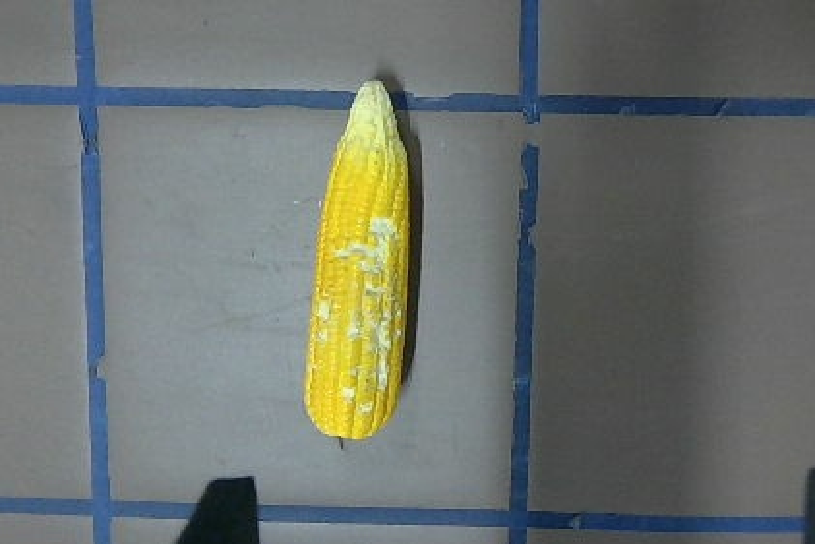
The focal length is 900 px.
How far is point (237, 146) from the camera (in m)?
0.487
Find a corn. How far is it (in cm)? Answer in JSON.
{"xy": [357, 333], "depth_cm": 45.1}
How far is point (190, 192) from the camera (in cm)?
49.2
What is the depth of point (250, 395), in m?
0.508
